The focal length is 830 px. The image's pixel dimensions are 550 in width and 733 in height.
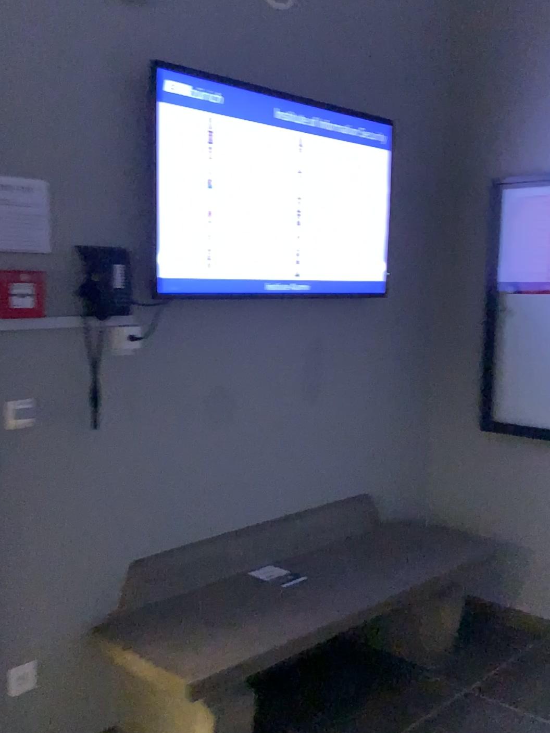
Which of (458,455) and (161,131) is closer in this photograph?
(161,131)

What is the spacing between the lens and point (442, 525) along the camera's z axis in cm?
389

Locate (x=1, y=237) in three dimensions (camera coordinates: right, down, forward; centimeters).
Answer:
(-76, -36, 230)

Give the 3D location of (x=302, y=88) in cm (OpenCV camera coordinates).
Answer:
(10, -106, 317)

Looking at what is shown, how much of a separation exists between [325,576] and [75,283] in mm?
1413

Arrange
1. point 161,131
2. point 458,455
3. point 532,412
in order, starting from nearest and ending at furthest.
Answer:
point 161,131
point 532,412
point 458,455

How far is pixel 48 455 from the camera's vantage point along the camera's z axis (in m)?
2.48

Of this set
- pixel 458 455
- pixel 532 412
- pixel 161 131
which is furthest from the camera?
pixel 458 455

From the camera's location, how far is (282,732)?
2.82 meters

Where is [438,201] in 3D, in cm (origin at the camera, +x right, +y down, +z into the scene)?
(76, -77, 387)

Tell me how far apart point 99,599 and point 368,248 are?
5.69ft

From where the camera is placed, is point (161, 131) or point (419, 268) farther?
point (419, 268)

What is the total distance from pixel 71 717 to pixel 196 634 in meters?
0.53

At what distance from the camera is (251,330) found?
3.08 metres

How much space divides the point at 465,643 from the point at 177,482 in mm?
1529

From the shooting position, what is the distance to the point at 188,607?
2704 millimetres

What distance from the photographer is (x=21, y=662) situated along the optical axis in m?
2.47

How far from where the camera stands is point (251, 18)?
2.94m

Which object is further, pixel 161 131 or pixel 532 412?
pixel 532 412

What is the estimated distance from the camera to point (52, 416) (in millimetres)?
2479

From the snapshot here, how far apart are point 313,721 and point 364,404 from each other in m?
1.32

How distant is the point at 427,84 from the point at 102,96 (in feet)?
5.89

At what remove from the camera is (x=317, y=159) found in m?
3.16
